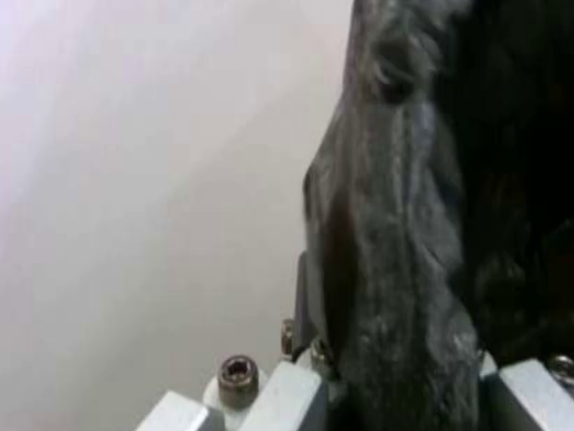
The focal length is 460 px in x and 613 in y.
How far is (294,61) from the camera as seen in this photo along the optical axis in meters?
0.293

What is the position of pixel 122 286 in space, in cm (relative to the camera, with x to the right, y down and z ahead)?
(-9.0, 3.0, 26.0)

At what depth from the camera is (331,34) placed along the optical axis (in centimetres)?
30.0

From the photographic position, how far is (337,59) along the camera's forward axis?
30.1 cm

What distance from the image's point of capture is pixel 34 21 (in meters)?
0.268

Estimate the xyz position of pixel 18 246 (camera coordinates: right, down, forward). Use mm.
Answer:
(-141, 13, 253)

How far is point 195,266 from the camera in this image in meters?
0.269

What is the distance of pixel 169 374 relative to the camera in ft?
0.849

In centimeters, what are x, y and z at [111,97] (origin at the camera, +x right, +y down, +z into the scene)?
(-9.8, -5.0, 27.0)

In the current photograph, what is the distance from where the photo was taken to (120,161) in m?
0.267

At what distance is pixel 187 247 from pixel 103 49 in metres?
0.097

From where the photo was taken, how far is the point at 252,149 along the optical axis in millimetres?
283

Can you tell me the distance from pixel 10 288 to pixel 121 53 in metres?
0.113

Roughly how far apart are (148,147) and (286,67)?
91 mm

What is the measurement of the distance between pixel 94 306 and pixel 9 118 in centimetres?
8.9

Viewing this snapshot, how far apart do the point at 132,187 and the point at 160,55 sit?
6.1 cm

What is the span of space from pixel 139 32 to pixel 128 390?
0.153 m

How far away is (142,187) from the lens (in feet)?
0.877
